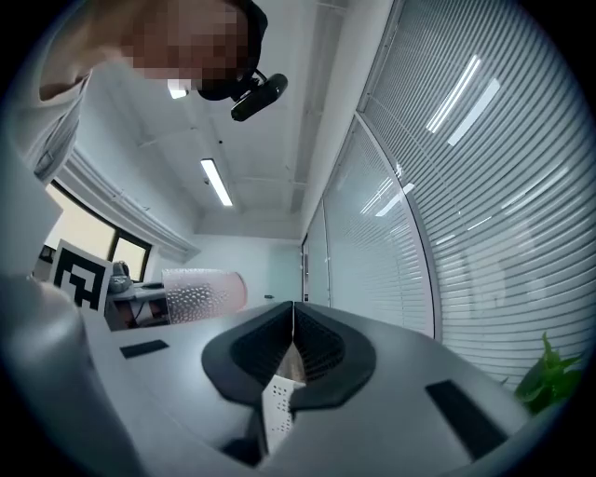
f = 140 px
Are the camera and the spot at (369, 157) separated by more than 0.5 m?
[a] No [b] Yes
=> [b]
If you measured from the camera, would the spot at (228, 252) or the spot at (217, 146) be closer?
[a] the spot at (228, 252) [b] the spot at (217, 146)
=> [b]
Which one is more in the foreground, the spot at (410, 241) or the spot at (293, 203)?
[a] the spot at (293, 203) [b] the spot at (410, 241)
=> [b]
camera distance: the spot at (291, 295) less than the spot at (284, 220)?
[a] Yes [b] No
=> [a]
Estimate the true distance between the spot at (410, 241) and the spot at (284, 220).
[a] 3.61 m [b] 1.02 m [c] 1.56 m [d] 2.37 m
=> [a]
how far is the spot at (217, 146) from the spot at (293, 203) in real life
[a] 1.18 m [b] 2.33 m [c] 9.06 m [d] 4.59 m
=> [b]
